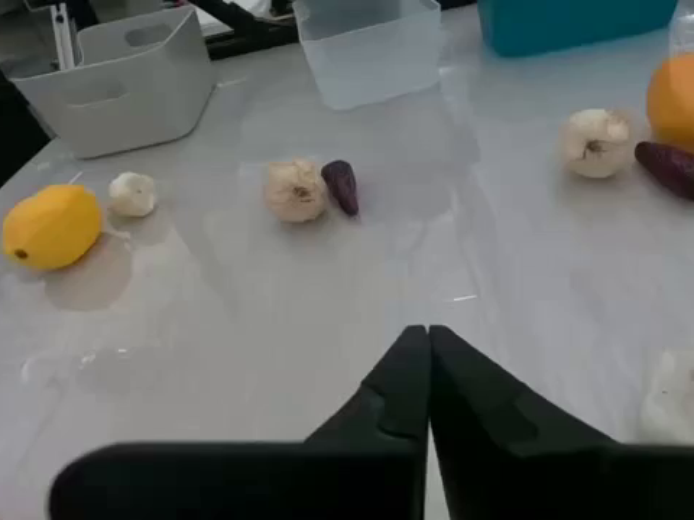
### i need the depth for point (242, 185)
about 37.9 cm

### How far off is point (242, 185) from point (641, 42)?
about 38.9 cm

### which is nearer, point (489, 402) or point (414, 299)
point (489, 402)

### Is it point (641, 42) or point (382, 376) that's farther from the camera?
point (641, 42)

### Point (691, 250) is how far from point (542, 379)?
about 11.1 cm

